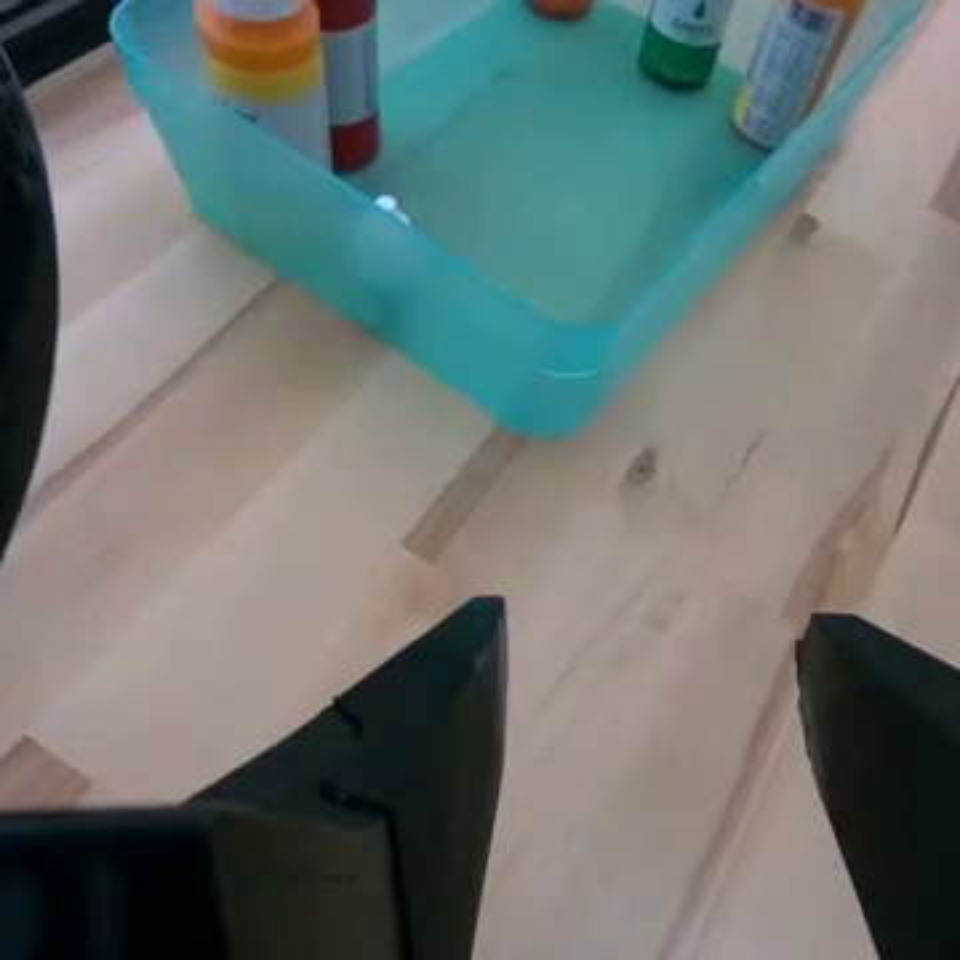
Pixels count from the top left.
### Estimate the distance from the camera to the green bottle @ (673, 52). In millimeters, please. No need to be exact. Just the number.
374

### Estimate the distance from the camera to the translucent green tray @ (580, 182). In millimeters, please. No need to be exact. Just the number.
349

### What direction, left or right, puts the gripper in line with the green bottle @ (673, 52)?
right

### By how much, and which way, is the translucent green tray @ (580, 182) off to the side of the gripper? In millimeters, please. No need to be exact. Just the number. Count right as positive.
-12

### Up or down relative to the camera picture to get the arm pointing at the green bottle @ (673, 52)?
up

